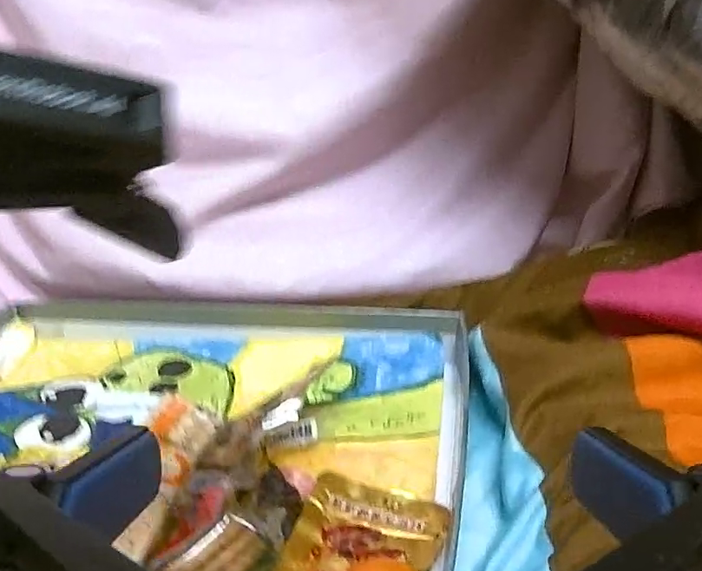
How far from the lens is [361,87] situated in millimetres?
481

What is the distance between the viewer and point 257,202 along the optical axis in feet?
1.608

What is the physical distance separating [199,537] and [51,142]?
0.154m

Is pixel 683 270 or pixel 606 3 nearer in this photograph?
pixel 683 270

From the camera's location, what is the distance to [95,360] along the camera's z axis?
436 mm

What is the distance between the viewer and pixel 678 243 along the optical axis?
416 mm

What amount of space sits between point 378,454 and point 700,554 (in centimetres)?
26.8

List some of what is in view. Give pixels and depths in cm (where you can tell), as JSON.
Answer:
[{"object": "snack wrappers", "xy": [363, 516], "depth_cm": 26.5}, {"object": "shallow box", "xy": [450, 370]}]

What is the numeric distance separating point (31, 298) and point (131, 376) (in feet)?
0.483

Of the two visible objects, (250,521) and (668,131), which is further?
(668,131)

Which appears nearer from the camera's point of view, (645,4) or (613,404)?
(613,404)

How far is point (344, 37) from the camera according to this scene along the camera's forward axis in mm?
494

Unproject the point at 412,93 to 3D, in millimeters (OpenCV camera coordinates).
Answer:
(48, -151, 489)

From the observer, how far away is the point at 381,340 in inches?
16.20

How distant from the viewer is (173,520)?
0.802 feet

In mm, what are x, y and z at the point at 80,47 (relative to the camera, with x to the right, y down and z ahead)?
(-230, -200, 484)

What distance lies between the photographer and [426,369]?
39.0 centimetres

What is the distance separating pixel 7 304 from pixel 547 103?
0.482 metres
